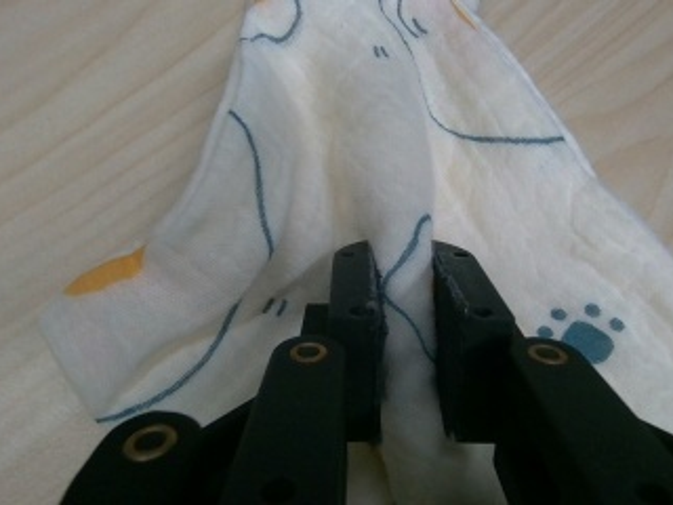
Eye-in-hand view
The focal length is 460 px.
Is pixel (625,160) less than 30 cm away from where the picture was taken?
yes
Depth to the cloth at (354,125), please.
About 10.6 cm from the camera.
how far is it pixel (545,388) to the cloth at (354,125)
Just about 7.0 cm.
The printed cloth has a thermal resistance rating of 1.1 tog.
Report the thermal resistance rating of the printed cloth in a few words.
1.1 tog
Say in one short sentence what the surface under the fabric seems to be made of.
It seems to be made of light-coloured wood or a wood-look material.
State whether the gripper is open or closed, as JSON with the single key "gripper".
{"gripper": "open"}
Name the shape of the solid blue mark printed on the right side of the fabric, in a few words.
A paw print
